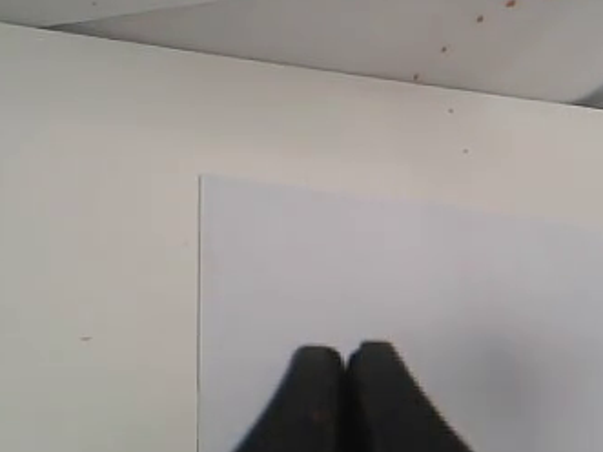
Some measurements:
**Question:** Can you tell me which is farther away, the surface at (274, 110) or the surface at (534, 82)?
**Answer:** The surface at (534, 82).

**Question:** Is the surface at (143, 92) further back in the scene than the surface at (168, 358)?
**Answer:** Yes.

**Question:** What's the depth to the surface at (95, 106)?
**Answer:** 57.5 cm.

**Question:** The surface at (288, 228) and the surface at (214, 431): which is further from the camera?
**Answer:** The surface at (288, 228).

